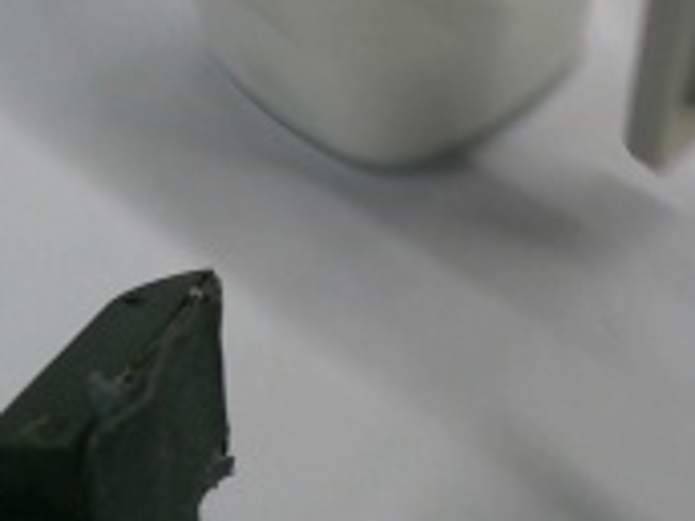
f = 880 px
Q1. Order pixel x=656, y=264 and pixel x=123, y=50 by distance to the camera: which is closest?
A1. pixel x=656, y=264

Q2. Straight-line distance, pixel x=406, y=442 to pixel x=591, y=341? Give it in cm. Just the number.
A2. 3.8

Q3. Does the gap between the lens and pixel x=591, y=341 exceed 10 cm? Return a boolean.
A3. True

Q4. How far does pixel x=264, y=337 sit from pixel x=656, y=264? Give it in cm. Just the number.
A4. 7.4

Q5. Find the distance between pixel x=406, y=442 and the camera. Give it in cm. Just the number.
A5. 14.7

